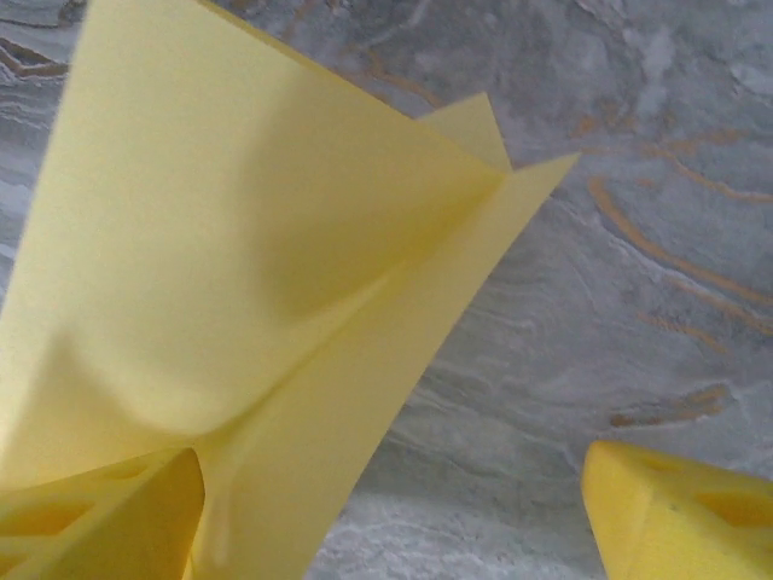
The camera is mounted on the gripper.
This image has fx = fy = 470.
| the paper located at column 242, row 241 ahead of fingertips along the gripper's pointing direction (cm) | 3 |
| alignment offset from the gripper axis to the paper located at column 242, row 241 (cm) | left 3; up 4 |
